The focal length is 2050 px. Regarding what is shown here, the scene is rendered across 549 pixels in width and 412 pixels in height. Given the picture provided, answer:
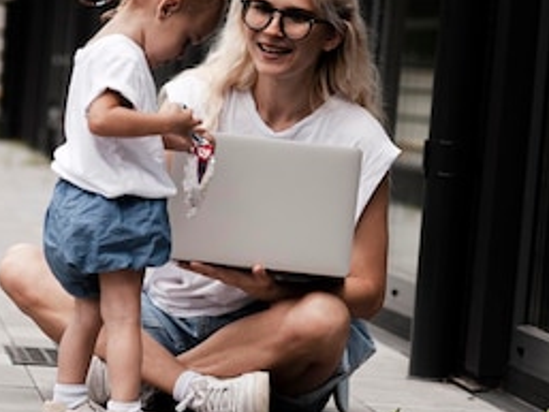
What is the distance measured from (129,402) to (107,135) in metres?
0.58

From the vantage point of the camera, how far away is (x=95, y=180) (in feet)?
14.1

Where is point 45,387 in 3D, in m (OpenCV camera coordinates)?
(-0.58, 0.46, 5.16)

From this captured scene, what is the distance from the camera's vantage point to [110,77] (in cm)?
421

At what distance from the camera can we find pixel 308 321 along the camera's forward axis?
183 inches

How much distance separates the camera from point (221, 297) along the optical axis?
4891mm

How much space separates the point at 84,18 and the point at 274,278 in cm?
1121

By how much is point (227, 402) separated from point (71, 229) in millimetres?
638

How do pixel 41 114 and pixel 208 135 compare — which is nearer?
pixel 208 135

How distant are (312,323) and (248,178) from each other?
0.36 metres

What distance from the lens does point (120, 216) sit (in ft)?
14.2

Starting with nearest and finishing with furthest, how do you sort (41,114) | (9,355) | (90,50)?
1. (90,50)
2. (9,355)
3. (41,114)

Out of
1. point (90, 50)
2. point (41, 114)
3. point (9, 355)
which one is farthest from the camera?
point (41, 114)

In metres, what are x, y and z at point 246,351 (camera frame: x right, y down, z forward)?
(-0.06, 0.34, 4.75)

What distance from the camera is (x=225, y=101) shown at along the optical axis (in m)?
4.88

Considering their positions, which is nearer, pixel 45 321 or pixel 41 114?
pixel 45 321

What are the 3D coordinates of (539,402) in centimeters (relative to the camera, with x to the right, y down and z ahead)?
(69, 51, 535)

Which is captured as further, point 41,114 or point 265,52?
point 41,114

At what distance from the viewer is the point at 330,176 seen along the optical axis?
15.2 ft

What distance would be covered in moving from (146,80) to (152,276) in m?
0.87

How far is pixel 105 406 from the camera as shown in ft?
15.6

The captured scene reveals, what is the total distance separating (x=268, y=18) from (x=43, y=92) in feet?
42.4

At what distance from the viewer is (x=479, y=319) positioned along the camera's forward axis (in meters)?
5.65
